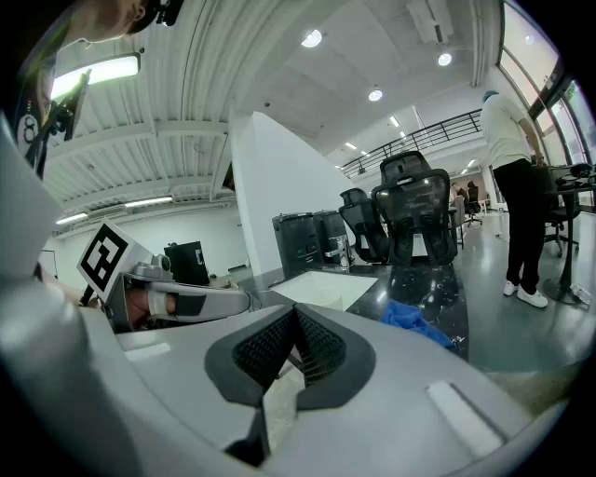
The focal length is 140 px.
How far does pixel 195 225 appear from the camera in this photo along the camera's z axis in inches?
137.80

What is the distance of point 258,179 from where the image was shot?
4.632 feet

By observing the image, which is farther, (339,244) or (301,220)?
(301,220)

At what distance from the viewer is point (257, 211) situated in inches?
54.07

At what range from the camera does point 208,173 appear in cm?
269.8

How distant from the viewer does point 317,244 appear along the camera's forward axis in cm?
187.4

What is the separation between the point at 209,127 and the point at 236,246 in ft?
10.903

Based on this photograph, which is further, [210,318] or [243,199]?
[243,199]

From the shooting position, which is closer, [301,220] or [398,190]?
[398,190]

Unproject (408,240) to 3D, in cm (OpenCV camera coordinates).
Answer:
(77.7, 3.6, 83.4)

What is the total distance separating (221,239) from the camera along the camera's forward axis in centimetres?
389.4

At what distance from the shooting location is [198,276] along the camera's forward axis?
1.264 m

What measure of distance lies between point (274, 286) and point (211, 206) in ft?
13.296

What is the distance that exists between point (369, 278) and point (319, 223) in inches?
69.13

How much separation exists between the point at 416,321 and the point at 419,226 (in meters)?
0.855

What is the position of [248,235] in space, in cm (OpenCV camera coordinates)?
(-51.0, -0.5, 140.8)

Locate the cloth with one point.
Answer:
(418,320)

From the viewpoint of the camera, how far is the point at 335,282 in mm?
655
